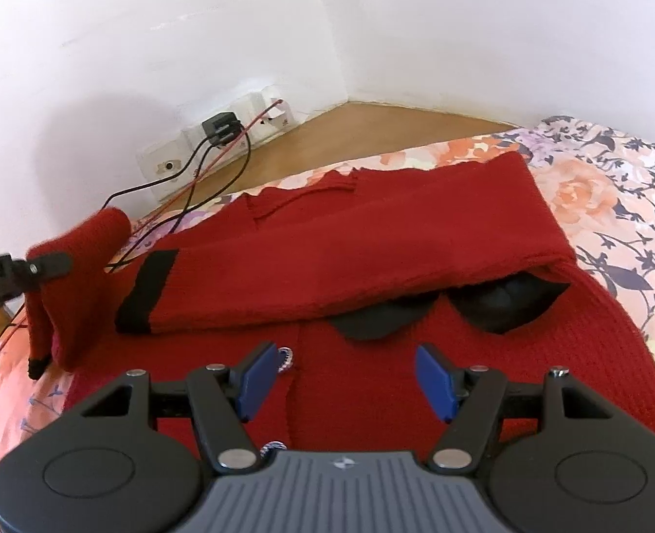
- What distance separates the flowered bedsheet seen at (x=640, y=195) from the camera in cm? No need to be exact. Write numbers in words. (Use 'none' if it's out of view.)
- twenty-six centimetres
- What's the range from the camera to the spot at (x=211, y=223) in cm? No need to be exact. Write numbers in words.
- forty-one centimetres
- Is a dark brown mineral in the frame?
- no
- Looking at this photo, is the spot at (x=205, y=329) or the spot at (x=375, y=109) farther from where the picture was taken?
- the spot at (x=375, y=109)
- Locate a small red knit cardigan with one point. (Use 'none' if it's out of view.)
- (x=363, y=398)
